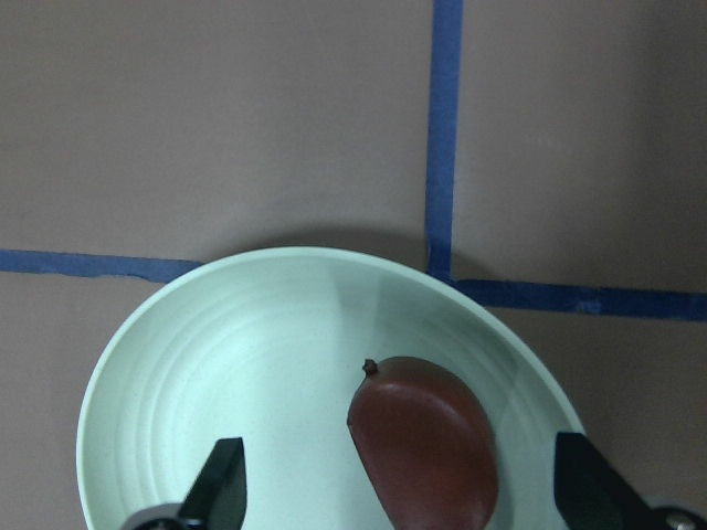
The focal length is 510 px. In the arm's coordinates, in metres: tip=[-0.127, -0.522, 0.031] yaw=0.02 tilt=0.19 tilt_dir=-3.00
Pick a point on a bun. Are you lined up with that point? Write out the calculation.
Bun: pixel (426, 443)
Where the gripper would land: (396, 447)
Offset right in the image ≈ 0.009 m
Offset up in the image ≈ 0.002 m
Image right, in the arm's axes = (cos(yaw), sin(yaw)) = (cos(0.02), sin(0.02)) = (1.000, 0.020)
Image up, in the arm's axes = (-sin(yaw), cos(yaw)) = (-0.020, 1.000)
Move = offset right × image right + offset up × image up = 0.009 × (1.000, 0.020) + 0.002 × (-0.020, 1.000) = (0.009, 0.002) m
Target = tip + move = (-0.127, -0.522) + (0.009, 0.002) = (-0.118, -0.520) m
Distance to move = √(0.009² + 0.002²) = 0.009 m
Lined up (within 0.02 m)? 0.009 < 0.02, so yes
